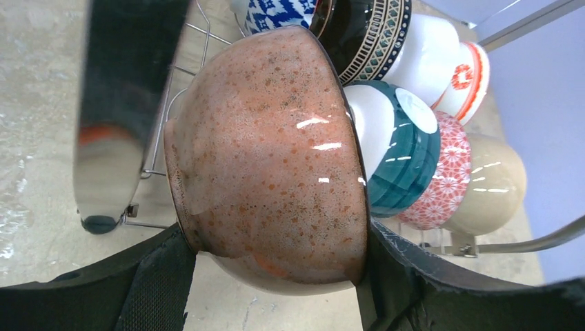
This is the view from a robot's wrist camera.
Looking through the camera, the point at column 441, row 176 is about 23.5 cm away.
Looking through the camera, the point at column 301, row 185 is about 9.2 cm away.
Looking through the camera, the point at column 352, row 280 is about 10.8 cm away.
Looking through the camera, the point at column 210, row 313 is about 23.7 cm away.
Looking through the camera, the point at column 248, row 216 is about 9.6 cm away.
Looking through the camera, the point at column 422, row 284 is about 7.1 cm away.
